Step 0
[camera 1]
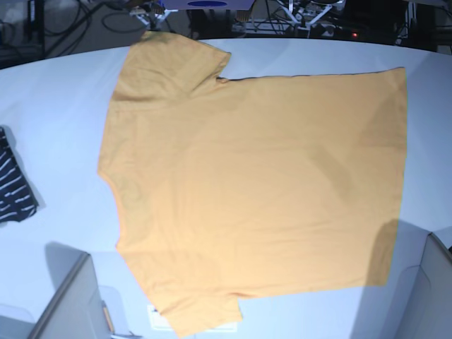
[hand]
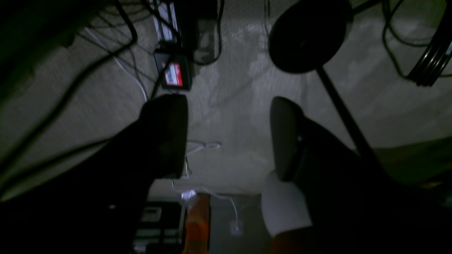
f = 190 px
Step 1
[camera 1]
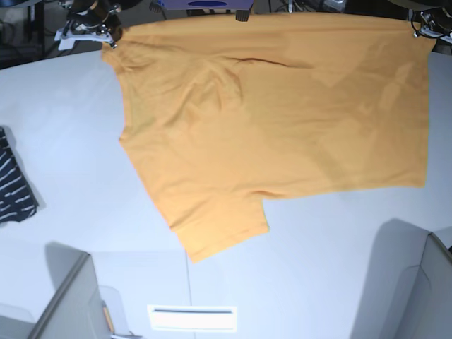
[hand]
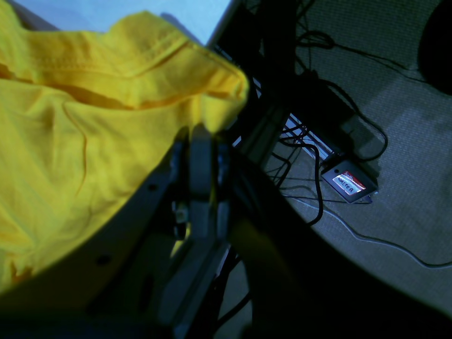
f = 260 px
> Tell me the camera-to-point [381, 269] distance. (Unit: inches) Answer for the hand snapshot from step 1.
approximately 32.7 inches
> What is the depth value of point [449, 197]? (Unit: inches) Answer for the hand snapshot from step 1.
approximately 26.4 inches
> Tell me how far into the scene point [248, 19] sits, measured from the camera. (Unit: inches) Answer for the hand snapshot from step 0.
approximately 16.6 inches
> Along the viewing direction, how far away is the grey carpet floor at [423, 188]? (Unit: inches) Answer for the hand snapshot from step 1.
approximately 26.8 inches
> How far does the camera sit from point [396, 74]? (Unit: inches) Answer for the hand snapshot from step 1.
approximately 22.8 inches
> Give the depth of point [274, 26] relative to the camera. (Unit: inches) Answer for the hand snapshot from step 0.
approximately 17.1 inches
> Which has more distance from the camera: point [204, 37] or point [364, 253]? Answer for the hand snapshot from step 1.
point [364, 253]
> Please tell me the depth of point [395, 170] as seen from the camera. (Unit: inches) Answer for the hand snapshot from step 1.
approximately 26.7 inches
